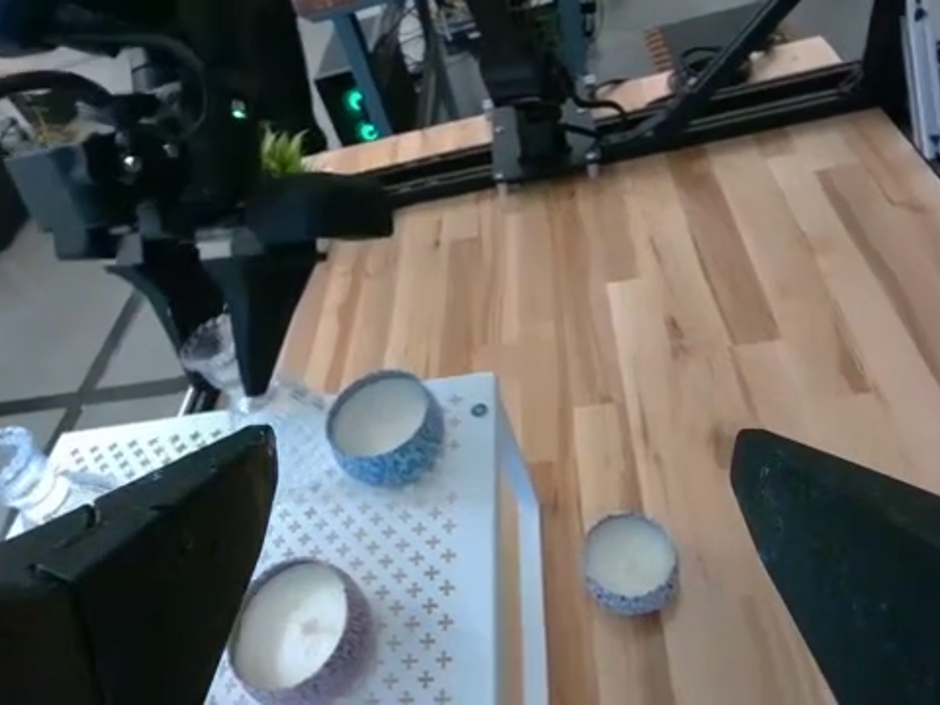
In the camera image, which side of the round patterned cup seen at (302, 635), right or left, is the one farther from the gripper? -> left
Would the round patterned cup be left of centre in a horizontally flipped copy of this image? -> no
